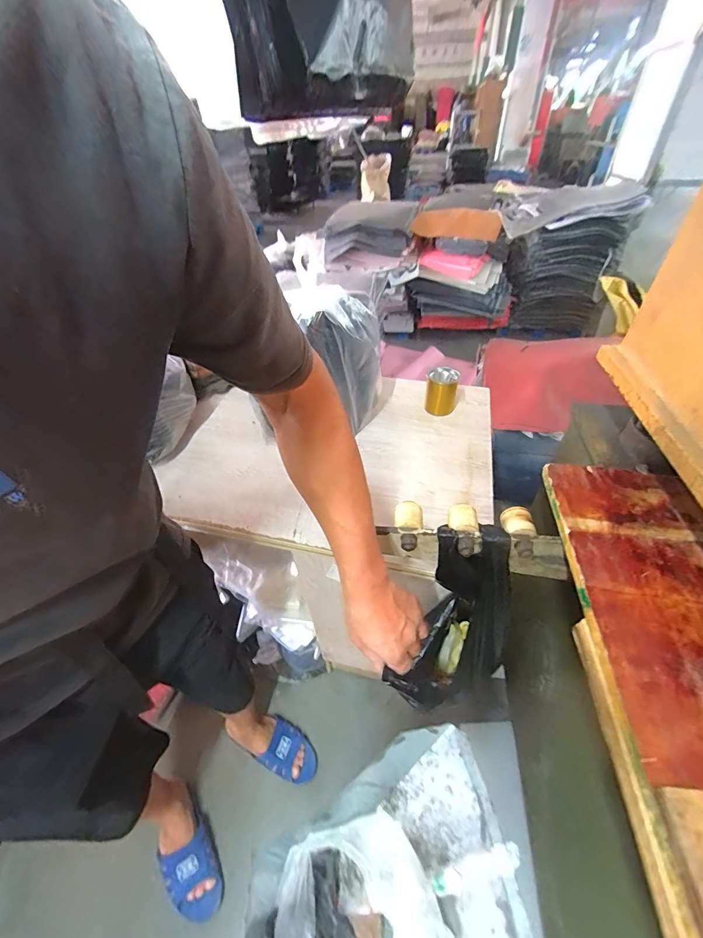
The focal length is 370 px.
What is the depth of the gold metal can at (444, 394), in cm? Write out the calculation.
Edge pixels: (444, 367), (438, 416)
Physical span: about 11.9 cm
Span in the image = sqrt((444 - 438)^2 + (416 - 367)^2) = 49 px
Distance = focal length * physical span / span in the image = 370 * 11.9 / 49 = 89.9 cm
